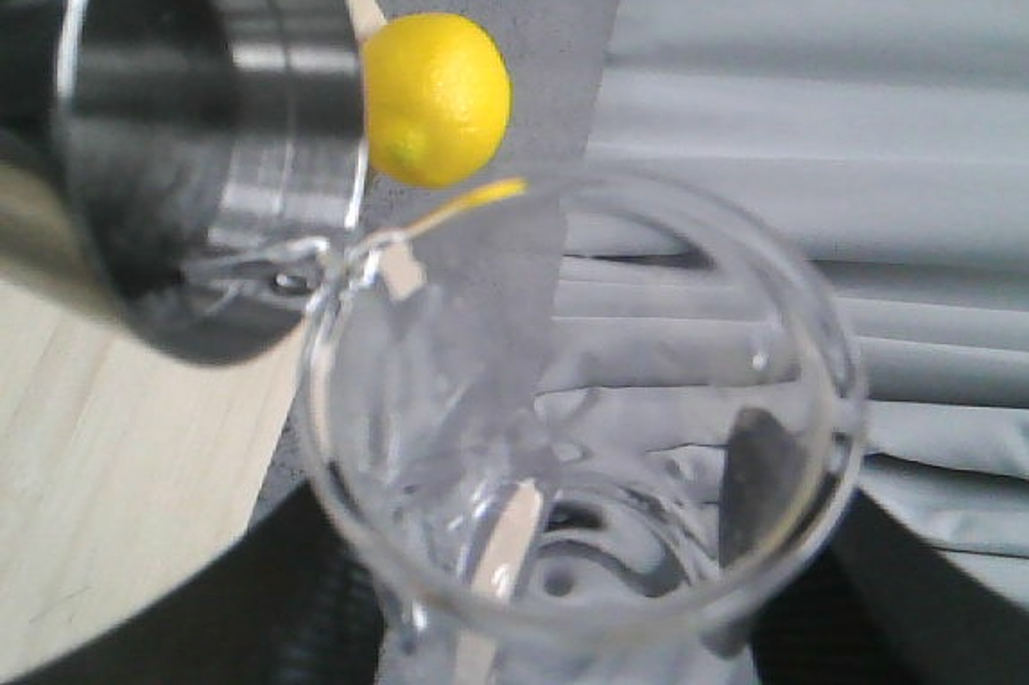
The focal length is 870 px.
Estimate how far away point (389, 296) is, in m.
0.097
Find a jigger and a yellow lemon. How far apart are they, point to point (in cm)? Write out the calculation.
Jigger: pixel (178, 95), depth ≈ 9.1 cm
Yellow lemon: pixel (434, 99), depth ≈ 32.6 cm
Offset across the image ≈ 3.8 cm
Depth offset = 32.6 - 9.1 = 23.5 cm
Straight-line distance = sqrt(offset across the image^2 + depth offset^2) = sqrt(3.8^2 + 23.5^2) = 23.8 cm
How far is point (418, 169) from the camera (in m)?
0.334
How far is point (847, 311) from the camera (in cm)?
63.2
